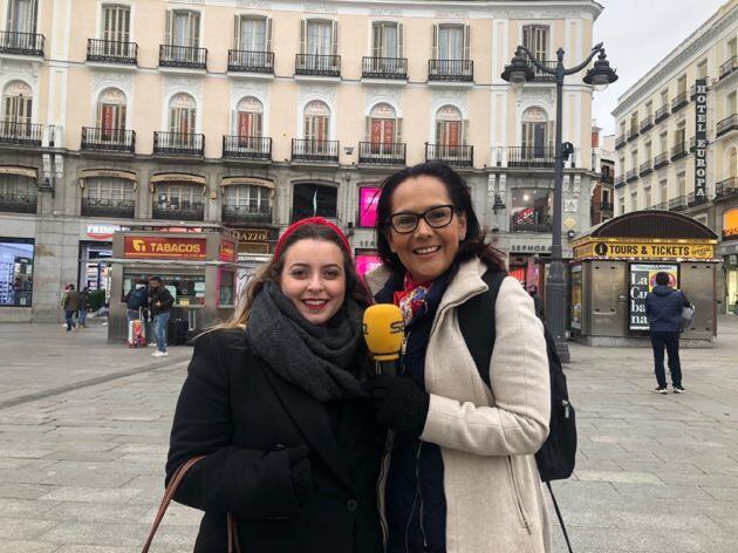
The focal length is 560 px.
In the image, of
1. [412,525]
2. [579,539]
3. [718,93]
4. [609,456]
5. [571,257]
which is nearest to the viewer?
[412,525]

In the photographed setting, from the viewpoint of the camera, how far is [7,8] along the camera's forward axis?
2428cm

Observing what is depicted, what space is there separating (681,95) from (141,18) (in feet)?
110

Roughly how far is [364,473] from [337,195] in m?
24.3

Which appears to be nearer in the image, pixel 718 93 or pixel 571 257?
pixel 571 257

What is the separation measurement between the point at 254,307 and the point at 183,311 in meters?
14.0

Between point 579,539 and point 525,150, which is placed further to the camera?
point 525,150

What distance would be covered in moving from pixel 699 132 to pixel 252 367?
39876 mm

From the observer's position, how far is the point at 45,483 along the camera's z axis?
4172 mm

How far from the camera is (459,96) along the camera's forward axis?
83.7ft

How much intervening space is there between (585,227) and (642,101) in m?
24.7

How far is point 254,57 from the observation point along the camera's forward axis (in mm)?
25109

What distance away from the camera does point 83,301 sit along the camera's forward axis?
2108 centimetres

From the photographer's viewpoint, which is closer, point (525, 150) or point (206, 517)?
point (206, 517)

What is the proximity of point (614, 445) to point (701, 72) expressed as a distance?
3876 cm

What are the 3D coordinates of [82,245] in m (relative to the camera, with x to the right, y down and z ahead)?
(-12.31, -1.33, 24.08)

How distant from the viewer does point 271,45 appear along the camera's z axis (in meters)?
25.3

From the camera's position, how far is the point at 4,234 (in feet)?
77.5

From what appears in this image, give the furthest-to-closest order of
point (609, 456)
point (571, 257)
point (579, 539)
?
point (571, 257)
point (609, 456)
point (579, 539)

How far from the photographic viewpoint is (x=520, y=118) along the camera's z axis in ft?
83.2

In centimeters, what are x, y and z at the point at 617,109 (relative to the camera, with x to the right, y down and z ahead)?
(2122, -1423, 4778)

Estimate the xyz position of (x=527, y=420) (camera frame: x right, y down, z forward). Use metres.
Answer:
(0.42, 0.38, 1.49)

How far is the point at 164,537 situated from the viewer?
338cm
